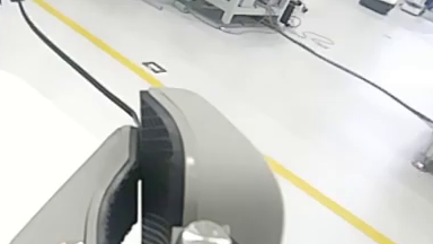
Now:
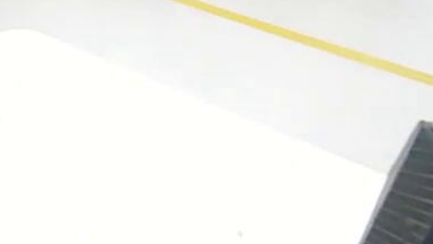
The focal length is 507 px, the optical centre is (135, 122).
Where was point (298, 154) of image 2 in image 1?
out of view
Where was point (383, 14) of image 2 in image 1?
[308, 135]
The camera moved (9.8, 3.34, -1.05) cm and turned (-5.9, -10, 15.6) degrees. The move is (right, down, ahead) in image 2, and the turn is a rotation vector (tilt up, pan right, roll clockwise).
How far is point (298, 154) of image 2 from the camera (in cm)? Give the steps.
In image 1: out of view, so can't triangulate
Estimated depth ≈ 59.1 cm
